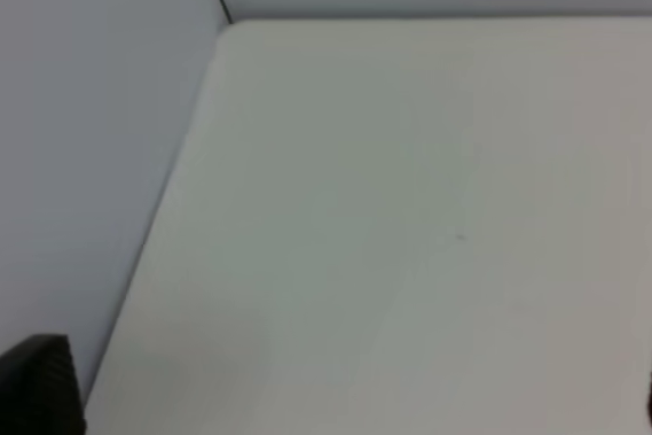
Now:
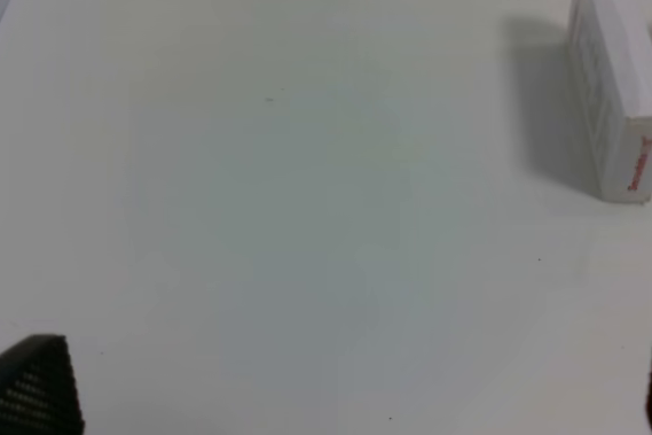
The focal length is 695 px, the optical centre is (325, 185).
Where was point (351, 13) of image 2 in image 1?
[556, 136]
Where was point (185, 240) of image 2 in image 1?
[370, 424]
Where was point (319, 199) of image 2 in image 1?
[518, 394]
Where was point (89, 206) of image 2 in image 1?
[271, 359]
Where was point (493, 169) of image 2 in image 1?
out of view
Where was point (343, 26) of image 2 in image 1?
[546, 154]
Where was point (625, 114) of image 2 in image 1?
out of view
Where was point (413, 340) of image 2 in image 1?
out of view
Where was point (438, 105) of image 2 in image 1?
out of view
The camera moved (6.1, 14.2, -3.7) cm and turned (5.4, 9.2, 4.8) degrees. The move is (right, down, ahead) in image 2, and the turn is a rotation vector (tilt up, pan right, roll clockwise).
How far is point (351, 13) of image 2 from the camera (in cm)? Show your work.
Same point in image 1: (556, 136)
Lens distortion: small
Corrected for the turn = (556, 136) rotated by (-5.4, -9.2, -4.8) degrees = (435, 188)
Parallax in y = 188 - 13 = 175 px
Pixels from centre = 188 - 185 = 3 px
Depth = (focal length * move down - pixels from centre * move ahead) / parallax = (695 * 14.2 - 3 * (-3.7)) / 175 = (9869 - (-11.1)) / 175 = 9880.1 / 175 = 56.5 cm
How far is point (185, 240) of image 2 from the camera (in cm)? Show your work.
Same point in image 1: (370, 424)
Lens distortion: small
Corrected for the turn = (370, 424) rotated by (-5.4, -9.2, -4.8) degrees = (281, 500)
Parallax in y = 500 - 240 = 260 px
Pixels from centre = 500 - 185 = 315 px
Depth = (focal length * move down - pixels from centre * move ahead) / parallax = (695 * 14.2 - 315 * (-3.7)) / 260 = (9869 - (-1165.5)) / 260 = 11034.5 / 260 = 42.4 cm
